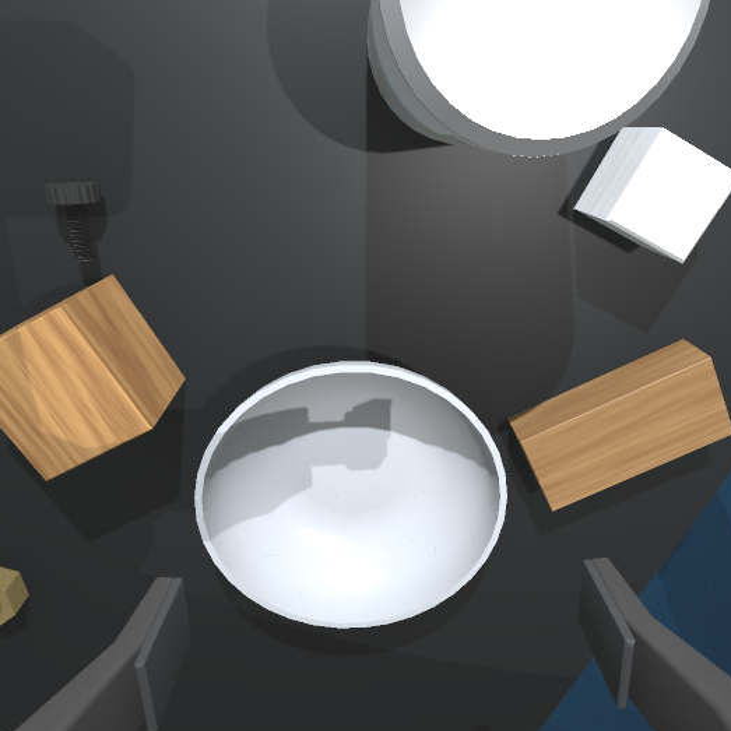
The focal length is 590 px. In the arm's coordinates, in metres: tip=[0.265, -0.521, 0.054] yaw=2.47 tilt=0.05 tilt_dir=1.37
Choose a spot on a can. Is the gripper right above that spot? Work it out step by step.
Can: pixel (531, 42)
Where the gripper would land: (370, 375)
Offset right in the image ~ 0.037 m
Offset up in the image ~ 0.117 m
Image right, in the arm's axes = (cos(yaw), sin(yaw)) = (cos(2.47), sin(2.47)) = (-0.783, 0.622)
Image up, in the arm's axes = (-sin(yaw), cos(yaw)) = (-0.622, -0.783)
Move = offset right * image right + offset up * image up = 0.037 * (-0.783, 0.622) + 0.117 * (-0.622, -0.783) = (-0.102, -0.069) m
Target = tip + move = (0.265, -0.521) + (-0.102, -0.069) = (0.163, -0.590) m
Distance to move = sqrt((-0.102)**2 + (-0.069)**2) = 0.123 m
Lined up (within 0.02 m)? 0.123 >= 0.02, so no
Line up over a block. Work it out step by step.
Block: pixel (83, 379)
Where the gripper would land: (370, 375)
Offset right in the image ~ -0.104 m
Offset up in the image ~ 0.018 m
Image right, in the arm's axes = (cos(yaw), sin(yaw)) = (cos(2.47), sin(2.47)) = (-0.783, 0.622)
Image up, in the arm's axes = (-sin(yaw), cos(yaw)) = (-0.622, -0.783)
Move = offset right * image right + offset up * image up = -0.104 * (-0.783, 0.622) + 0.018 * (-0.622, -0.783) = (0.070, -0.079) m
Target = tip + move = (0.265, -0.521) + (0.070, -0.079) = (0.335, -0.600) m
Distance to move = sqrt(0.070**2 + (-0.079)**2) = 0.106 m
Already lined up (within 0.02 m)? 0.106 >= 0.02, so no
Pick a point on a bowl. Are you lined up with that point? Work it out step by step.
Bowl: pixel (351, 495)
Where the gripper would land: (370, 375)
Offset right in the image ~ -0.012 m
Offset up in the image ~ -0.068 m
Image right, in the arm's axes = (cos(yaw), sin(yaw)) = (cos(2.47), sin(2.47)) = (-0.783, 0.622)
Image up, in the arm's axes = (-sin(yaw), cos(yaw)) = (-0.622, -0.783)
Move = offset right * image right + offset up * image up = -0.012 * (-0.783, 0.622) + (-0.068) * (-0.622, -0.783) = (0.052, 0.046) m
Target = tip + move = (0.265, -0.521) + (0.052, 0.046) = (0.317, -0.475) m
Distance to move = sqrt(0.052**2 + 0.046**2) = 0.069 m
Lined up (within 0.02 m)? 0.069 >= 0.02, so no
